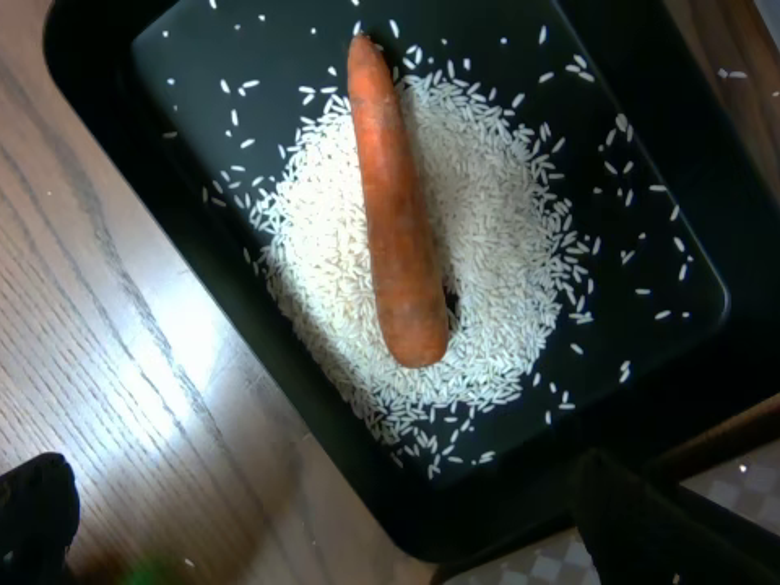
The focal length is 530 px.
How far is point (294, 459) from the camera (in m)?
0.261
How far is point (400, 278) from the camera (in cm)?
21.1
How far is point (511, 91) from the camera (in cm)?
21.6
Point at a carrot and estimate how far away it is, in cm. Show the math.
Position in the image: (407, 277)
Edge pixels: (376, 50), (419, 365)
Apparent span = √((419 − 376)² + (365 − 50)²) = 318 px
Actual span ≈ 12.6 cm
Distance from the camera = focal length × actual span / apparent span = 530 × 12.6 / 318 = 21.0 cm
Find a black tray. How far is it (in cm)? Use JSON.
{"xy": [735, 351], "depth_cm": 22.0}
